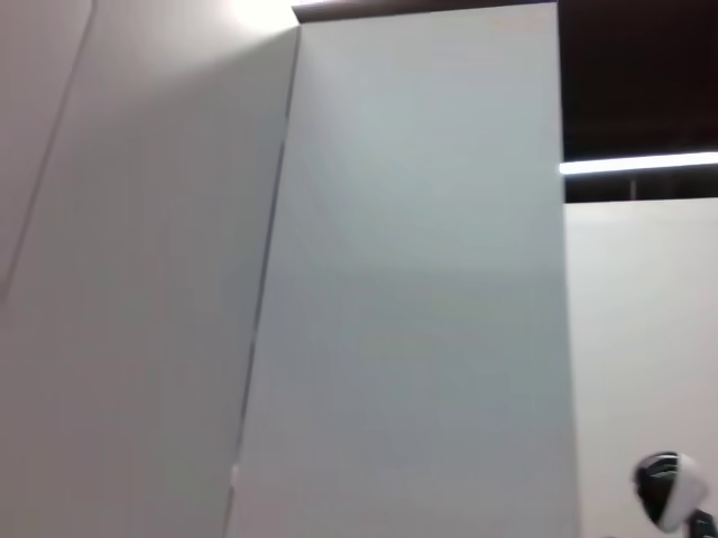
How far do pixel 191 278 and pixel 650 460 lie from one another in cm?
157.3

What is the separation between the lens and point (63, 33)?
0.596 m

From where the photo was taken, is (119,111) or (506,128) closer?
(119,111)

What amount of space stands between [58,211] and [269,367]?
1.202ft

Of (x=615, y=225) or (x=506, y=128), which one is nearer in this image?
(x=506, y=128)

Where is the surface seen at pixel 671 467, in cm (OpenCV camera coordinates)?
(84.5, 52.1, 182.9)

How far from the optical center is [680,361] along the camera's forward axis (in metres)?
2.399

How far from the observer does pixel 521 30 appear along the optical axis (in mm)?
1006

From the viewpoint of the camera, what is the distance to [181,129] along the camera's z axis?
0.763 metres

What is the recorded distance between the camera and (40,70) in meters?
0.568

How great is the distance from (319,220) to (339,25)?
0.358 meters

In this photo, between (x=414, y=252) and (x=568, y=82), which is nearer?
(x=414, y=252)

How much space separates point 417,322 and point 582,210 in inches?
84.52

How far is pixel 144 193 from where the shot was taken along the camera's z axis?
0.692 metres

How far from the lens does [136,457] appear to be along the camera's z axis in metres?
0.654

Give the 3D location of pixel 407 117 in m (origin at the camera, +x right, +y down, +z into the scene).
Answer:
(0.080, -0.224, 0.991)

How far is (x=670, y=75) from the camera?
136.23 inches

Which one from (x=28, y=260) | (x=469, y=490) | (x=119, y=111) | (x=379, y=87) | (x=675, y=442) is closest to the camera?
(x=28, y=260)

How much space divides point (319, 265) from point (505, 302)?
0.819 feet

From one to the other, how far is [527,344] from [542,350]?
17mm

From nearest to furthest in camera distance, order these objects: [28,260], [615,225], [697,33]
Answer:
[28,260]
[615,225]
[697,33]

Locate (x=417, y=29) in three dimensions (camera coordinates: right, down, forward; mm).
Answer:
(101, -373, 1056)

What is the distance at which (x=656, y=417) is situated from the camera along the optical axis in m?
2.323
